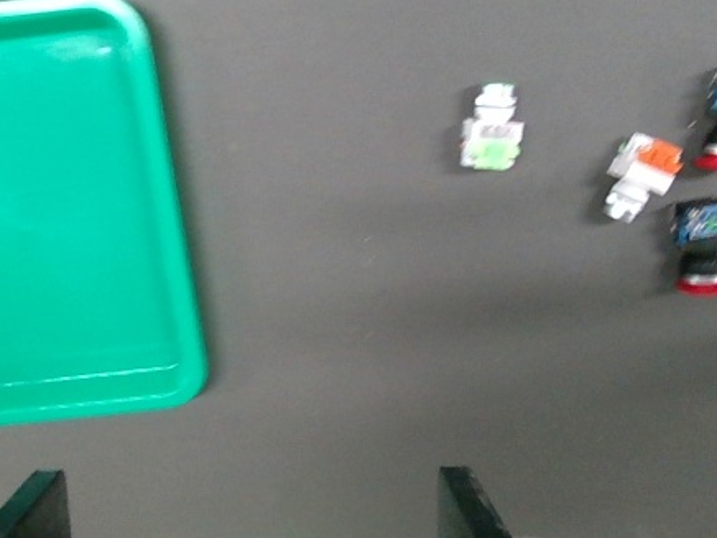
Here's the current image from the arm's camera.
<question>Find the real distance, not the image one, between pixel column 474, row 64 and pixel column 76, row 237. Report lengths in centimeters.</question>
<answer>About 34.5 centimeters.</answer>
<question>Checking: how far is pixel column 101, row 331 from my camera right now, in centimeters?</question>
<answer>About 53.3 centimeters.</answer>
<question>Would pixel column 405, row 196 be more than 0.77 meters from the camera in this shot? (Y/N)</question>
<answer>N.</answer>
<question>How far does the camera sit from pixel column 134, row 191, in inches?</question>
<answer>About 19.6 inches.</answer>
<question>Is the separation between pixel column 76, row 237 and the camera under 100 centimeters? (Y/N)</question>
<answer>Y.</answer>
